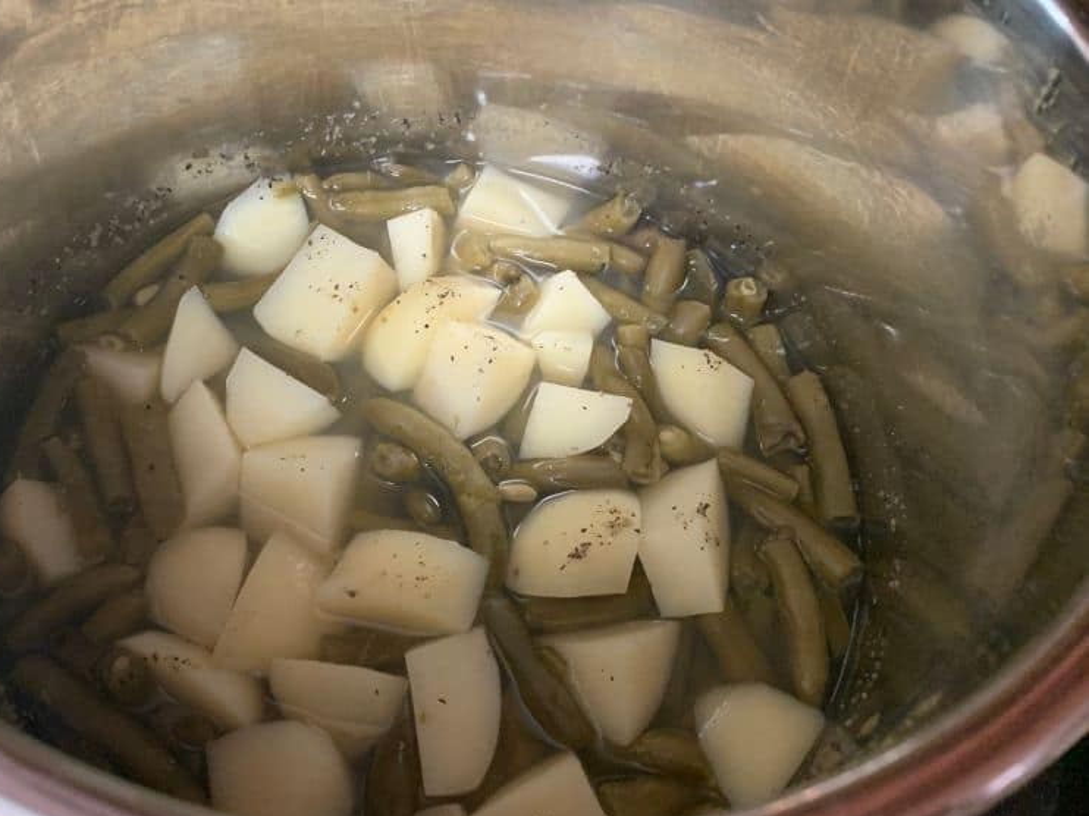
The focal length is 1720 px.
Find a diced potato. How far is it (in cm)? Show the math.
Pixel: (455, 711)
Edge pixels: (454, 794), (455, 636)
Apparent size = √((455 - 454)² + (794 - 636)²) = 158 px
Real size ≈ 3.4 cm
Depth = focal length · real size / apparent size = 1720 · 3.4 / 158 = 37.0 cm
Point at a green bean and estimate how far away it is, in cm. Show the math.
Pixel: (103, 727)
Edge pixels: (18, 661), (203, 800)
Apparent size = √((203 - 18)² + (800 - 661)²) = 231 px
Real size ≈ 4.9 cm
Depth = focal length · real size / apparent size = 1720 · 4.9 / 231 = 36.5 cm
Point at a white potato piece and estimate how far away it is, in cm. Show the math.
Pixel: (405, 583)
Edge pixels: (320, 584), (483, 584)
Apparent size = 483 - 320 = 163 px
Real size ≈ 3.6 cm
Depth = focal length · real size / apparent size = 1720 · 3.6 / 163 = 38.0 cm
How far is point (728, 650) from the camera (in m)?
0.386
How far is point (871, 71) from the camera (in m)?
0.403
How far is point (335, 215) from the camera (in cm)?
45.8
